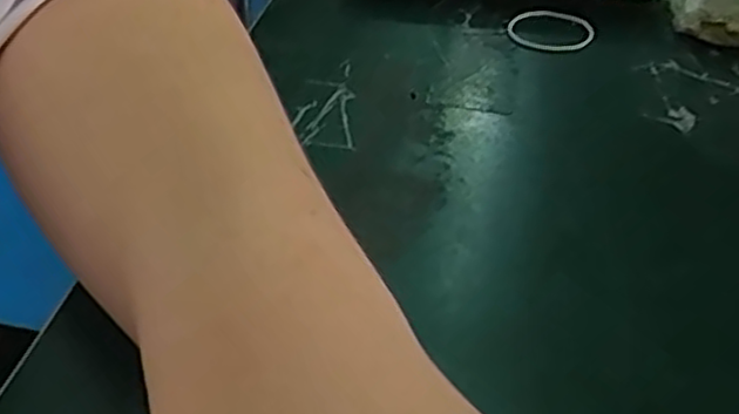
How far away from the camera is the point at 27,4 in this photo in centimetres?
27.8

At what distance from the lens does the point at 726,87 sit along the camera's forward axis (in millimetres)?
388

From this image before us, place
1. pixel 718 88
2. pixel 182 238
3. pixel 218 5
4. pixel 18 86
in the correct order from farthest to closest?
pixel 718 88, pixel 218 5, pixel 18 86, pixel 182 238

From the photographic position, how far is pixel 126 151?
0.214m

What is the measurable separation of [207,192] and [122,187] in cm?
3.3

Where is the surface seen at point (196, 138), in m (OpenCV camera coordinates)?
(-0.045, -0.018, 0.209)

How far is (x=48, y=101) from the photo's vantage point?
246mm

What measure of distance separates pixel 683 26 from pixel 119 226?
33.1 centimetres

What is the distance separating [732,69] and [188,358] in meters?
0.338

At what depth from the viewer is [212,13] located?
11.64 inches

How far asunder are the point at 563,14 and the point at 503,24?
0.034 metres

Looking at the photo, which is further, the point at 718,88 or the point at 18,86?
the point at 718,88

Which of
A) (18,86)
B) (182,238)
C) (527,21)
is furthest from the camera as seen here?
(527,21)

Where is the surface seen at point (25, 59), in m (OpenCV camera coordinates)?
(-0.116, -0.050, 0.268)

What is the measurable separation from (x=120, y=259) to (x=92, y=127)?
0.054m

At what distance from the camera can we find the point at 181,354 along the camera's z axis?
15.3 cm

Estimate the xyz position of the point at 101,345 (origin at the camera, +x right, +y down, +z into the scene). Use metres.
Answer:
(-0.081, 0.042, 0.243)

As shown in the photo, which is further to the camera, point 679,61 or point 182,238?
point 679,61

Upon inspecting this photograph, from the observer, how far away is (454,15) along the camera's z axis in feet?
1.452

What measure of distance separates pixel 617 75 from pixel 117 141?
26.0 cm

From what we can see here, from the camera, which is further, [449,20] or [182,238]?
[449,20]

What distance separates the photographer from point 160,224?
0.606 ft

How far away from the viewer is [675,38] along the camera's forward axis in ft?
1.380
